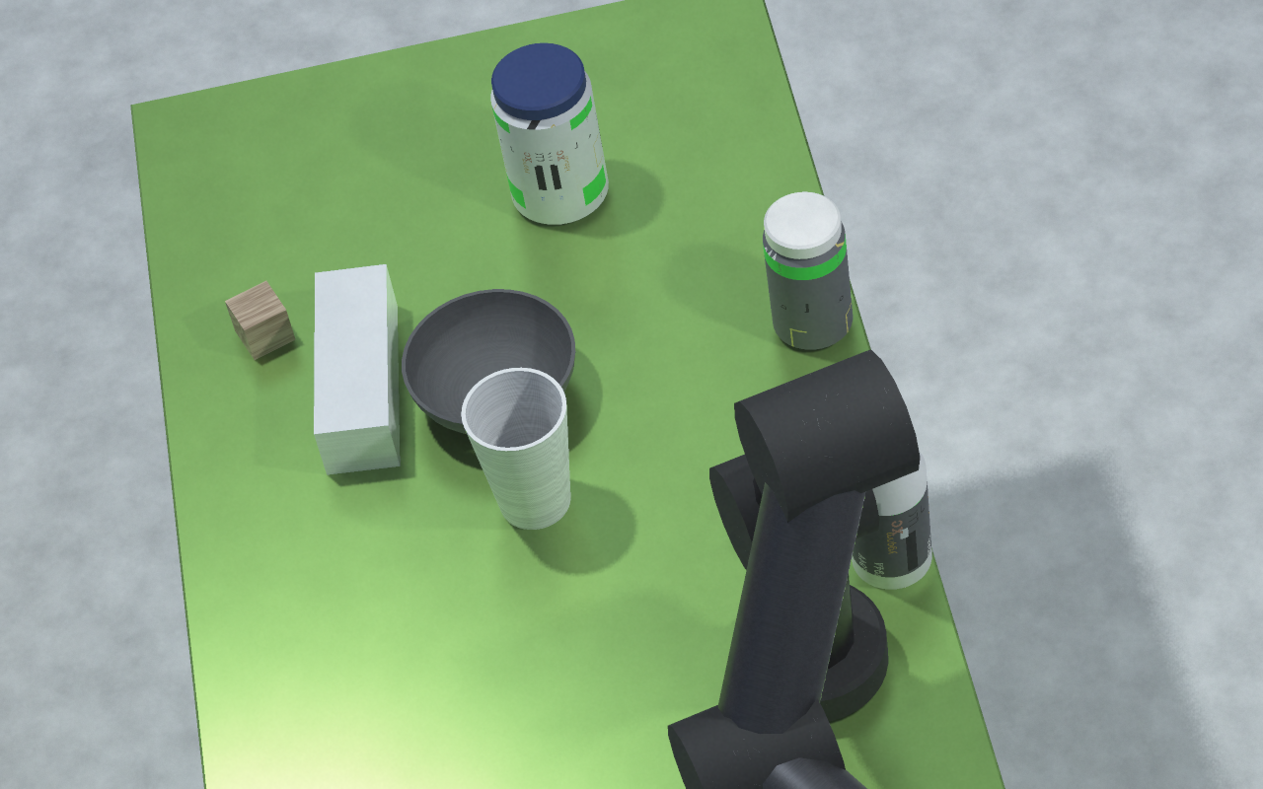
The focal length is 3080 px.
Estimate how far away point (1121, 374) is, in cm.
326.1
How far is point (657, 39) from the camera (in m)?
2.581
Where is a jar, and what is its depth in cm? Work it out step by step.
Pixel: (807, 270)
Edge pixels: (767, 274), (847, 266)
Size in pixels = √((847 - 767)² + (274 - 266)²) = 80 px
Real size ≈ 6.0 cm
Distance = focal length × real size / size in pixels = 3080 × 6.0 / 80 = 231.0 cm
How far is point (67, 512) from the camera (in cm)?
330.8
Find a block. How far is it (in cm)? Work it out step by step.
Pixel: (356, 370)
Edge pixels: (314, 369), (398, 369)
Size in pixels = 398 - 314 = 84 px
Real size ≈ 6.3 cm
Distance = focal length × real size / size in pixels = 3080 × 6.3 / 84 = 231.0 cm
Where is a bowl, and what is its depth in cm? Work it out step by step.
Pixel: (482, 348)
Edge pixels: (407, 388), (566, 320)
Size in pixels = √((566 - 407)² + (388 - 320)²) = 173 px
Real size ≈ 13.2 cm
Distance = focal length × real size / size in pixels = 3080 × 13.2 / 173 = 235.0 cm
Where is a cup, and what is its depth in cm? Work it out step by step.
Pixel: (522, 444)
Edge pixels: (512, 368), (519, 526)
Size in pixels = √((519 - 512)² + (526 - 368)²) = 158 px
Real size ≈ 12.1 cm
Distance = focal length × real size / size in pixels = 3080 × 12.1 / 158 = 235.9 cm
